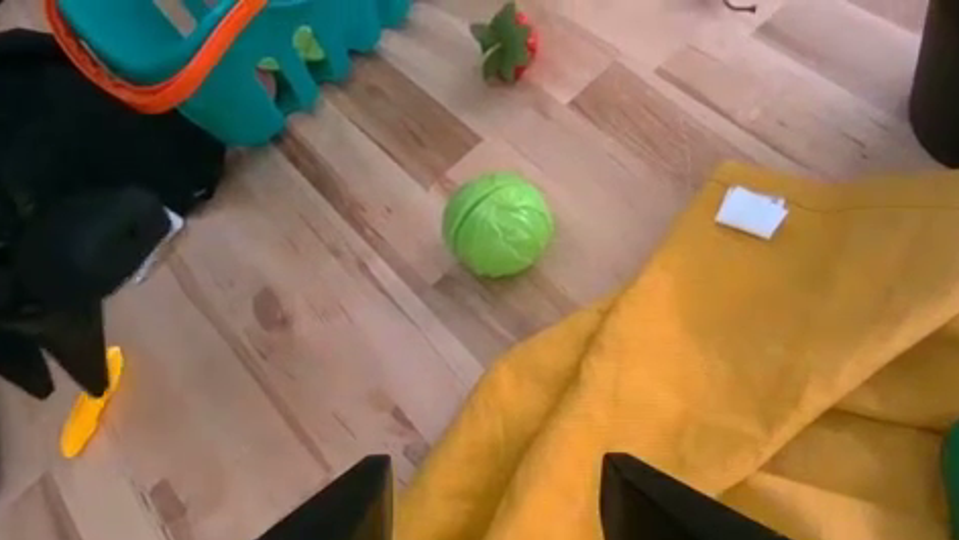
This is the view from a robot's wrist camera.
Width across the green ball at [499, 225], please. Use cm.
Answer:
4.9 cm.
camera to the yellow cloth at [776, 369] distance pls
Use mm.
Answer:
263 mm.
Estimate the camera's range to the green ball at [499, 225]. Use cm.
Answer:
30.3 cm.
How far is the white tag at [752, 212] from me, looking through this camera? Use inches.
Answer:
11.5 in.
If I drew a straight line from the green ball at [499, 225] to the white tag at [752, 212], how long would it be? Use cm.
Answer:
11.1 cm.
